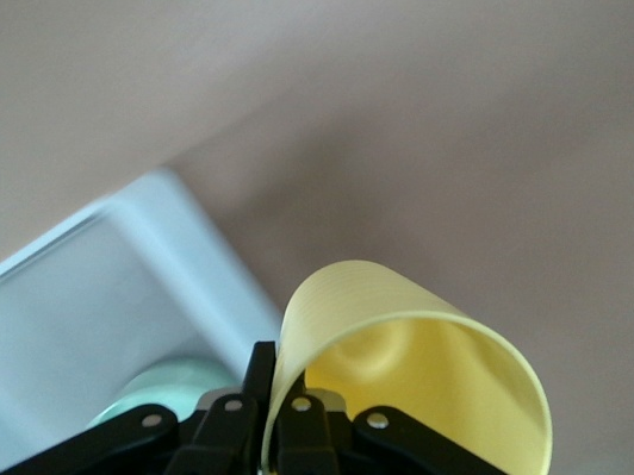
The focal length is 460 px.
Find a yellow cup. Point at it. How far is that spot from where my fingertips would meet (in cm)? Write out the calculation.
Where the fingertips would meet: pixel (278, 368), depth ≈ 16.4 cm
Yellow cup: pixel (355, 349), depth ≈ 22.8 cm
Ahead = object depth - fingertip depth = 22.8 - 16.4 = 6.4 cm
Right of the fingertips ≈ 3.4 cm
Down from the fingertips ≈ 1.4 cm
Straight-line distance = √(ahead² + right² + down²) = √(6.4² + 3.4² + 1.4²) = 7.4 cm
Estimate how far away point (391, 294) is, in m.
0.155
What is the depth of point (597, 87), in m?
0.308
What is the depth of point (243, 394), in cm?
12.3
